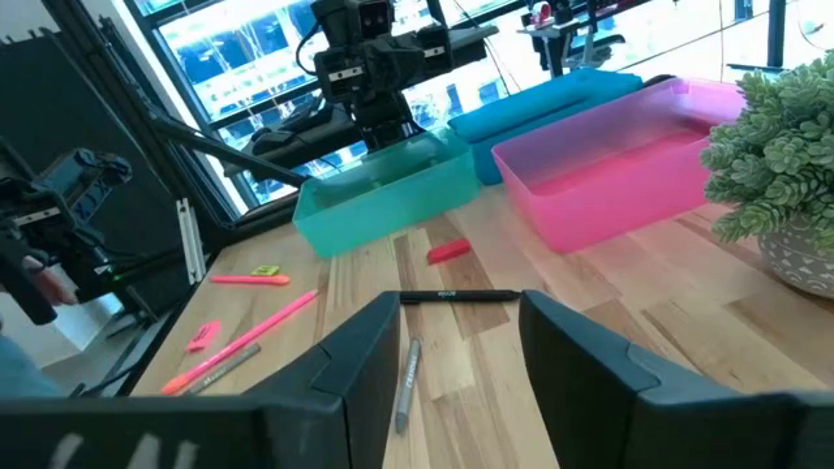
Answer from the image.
Prompt: In the camera image, the pink pencil at (180, 382) is present on which side of the pen at (450, 295): right or left?
Response: left

Prompt: If you scatter-plot the objects' pixel coordinates on matplotlib's default y-up axes without inverting them, which of the pink pencil at (180, 382) or the pen at (450, 295) is plotted lower?
Response: the pen

Prompt: If a box is put right beside the pen at (450, 295) on its right-hand side in the picture, is it horizontally closer to the pink pencil at (180, 382) than the pen at (450, 295) is?
Response: no

